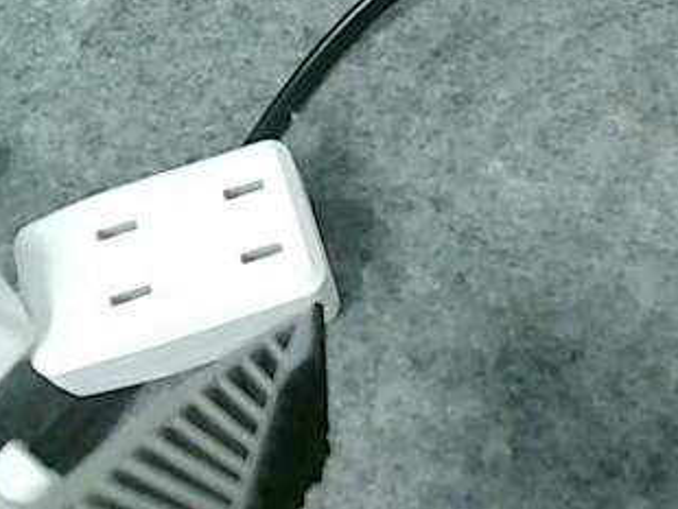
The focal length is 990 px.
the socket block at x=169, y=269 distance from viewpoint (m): 0.145
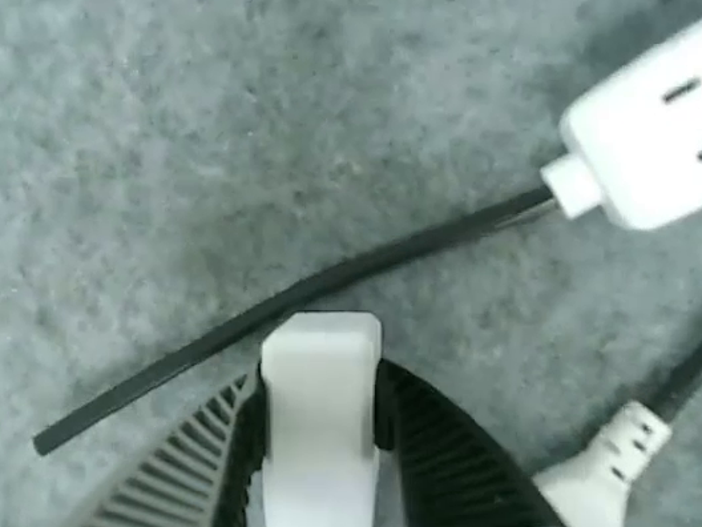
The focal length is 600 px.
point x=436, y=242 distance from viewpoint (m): 0.132
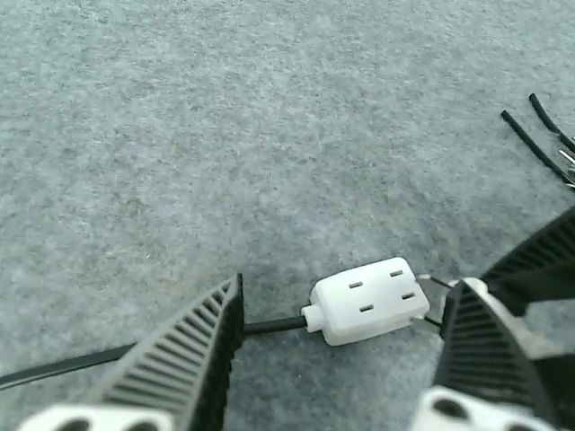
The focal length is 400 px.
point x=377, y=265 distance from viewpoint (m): 0.165
